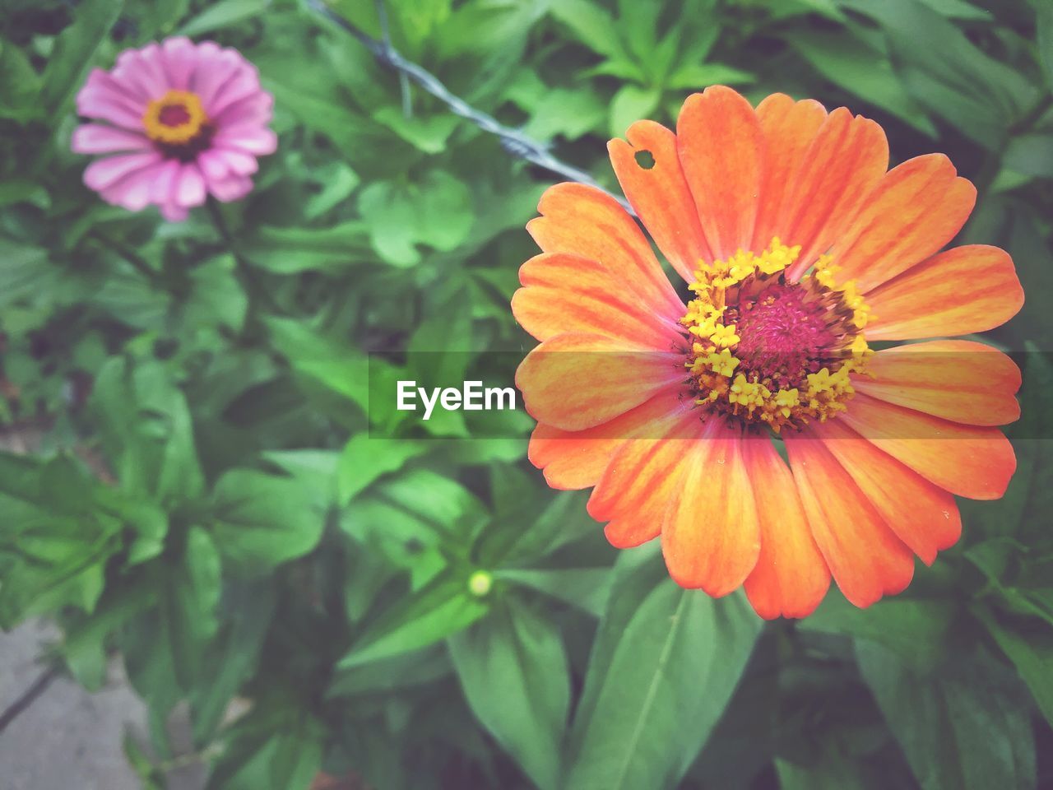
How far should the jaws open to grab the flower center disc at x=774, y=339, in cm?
About 2.4 centimeters.
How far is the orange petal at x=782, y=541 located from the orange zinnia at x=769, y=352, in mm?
About 24 millimeters.
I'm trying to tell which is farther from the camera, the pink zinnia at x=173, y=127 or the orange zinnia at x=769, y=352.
The pink zinnia.
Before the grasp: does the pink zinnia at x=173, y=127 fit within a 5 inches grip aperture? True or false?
True.
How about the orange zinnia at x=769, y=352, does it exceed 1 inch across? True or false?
True.
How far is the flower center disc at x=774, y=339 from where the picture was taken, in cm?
About 10.8 centimeters.
